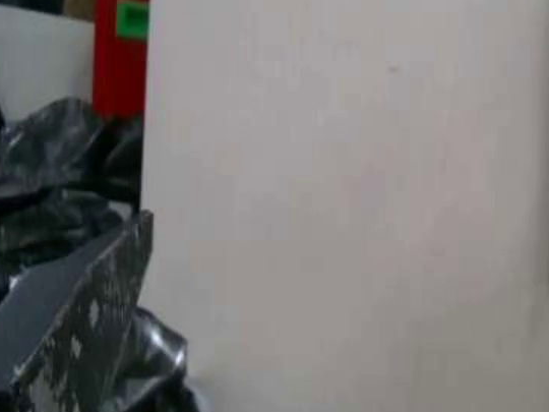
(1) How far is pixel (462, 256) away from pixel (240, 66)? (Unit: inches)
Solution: Approximately 11.0 in.
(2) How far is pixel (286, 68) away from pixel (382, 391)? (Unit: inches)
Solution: Approximately 11.2 in.
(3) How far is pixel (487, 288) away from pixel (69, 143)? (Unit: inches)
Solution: Approximately 20.0 in.
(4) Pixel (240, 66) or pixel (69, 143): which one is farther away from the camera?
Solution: Pixel (69, 143).
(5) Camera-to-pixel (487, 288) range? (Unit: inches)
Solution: Approximately 19.5 in.
